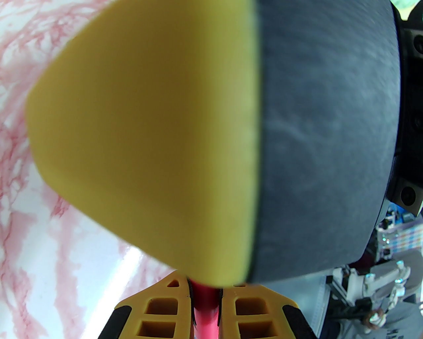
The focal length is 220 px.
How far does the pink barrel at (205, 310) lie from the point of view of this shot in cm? About 7.9 cm.
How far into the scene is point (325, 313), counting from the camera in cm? 53.5 cm.
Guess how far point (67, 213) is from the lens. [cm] 18.7 cm from the camera.
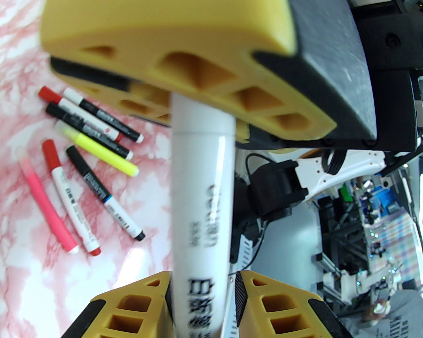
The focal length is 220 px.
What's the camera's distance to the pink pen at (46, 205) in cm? I'd estimate 18.5 cm.
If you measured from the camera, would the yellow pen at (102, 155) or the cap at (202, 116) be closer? The cap is closest.
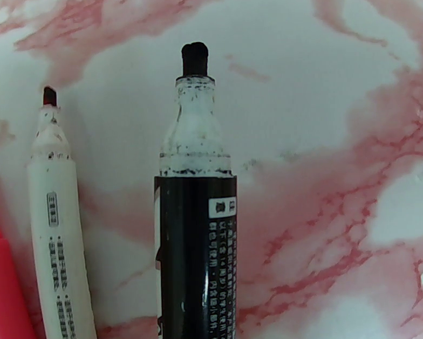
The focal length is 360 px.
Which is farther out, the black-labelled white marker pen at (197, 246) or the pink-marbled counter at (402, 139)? The pink-marbled counter is farther.
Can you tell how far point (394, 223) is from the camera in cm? 10.2 cm from the camera.
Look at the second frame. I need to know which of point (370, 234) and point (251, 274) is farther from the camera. Point (370, 234) sits farther back.
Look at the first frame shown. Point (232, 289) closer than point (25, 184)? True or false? True
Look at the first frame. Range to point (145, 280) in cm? About 22.4 cm.
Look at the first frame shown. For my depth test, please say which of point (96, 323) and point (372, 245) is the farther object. Farther: point (372, 245)
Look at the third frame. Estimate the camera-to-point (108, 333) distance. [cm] Point (108, 333) sits about 10.4 cm away.
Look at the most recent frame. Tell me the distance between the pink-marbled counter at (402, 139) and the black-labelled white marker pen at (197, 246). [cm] Approximately 8.1 cm.
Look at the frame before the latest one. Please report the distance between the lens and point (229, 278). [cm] About 34.2 cm from the camera.
